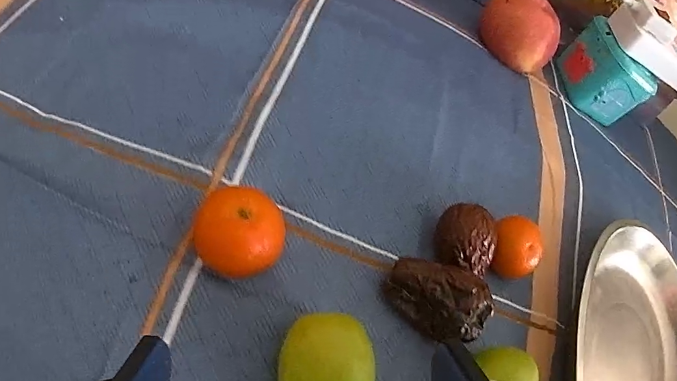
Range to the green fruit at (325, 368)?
14.2 cm
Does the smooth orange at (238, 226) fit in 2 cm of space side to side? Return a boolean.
false
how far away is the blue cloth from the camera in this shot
15.6 cm
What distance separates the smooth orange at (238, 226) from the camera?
15.5 cm
